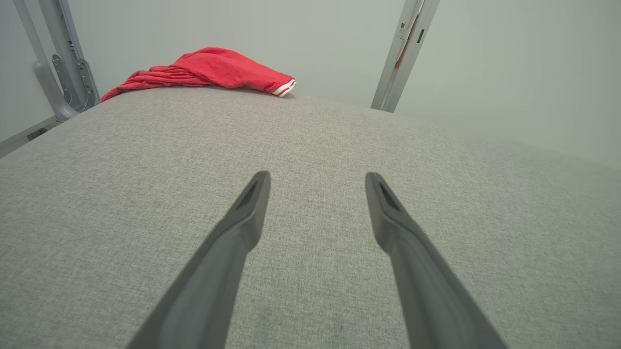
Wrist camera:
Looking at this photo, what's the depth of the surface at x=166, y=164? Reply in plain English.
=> Looks like 24.0 centimetres.
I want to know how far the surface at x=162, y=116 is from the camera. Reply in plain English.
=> 31.0 centimetres, roughly.
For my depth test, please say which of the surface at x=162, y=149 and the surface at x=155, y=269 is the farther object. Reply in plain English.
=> The surface at x=162, y=149 is the farther one.
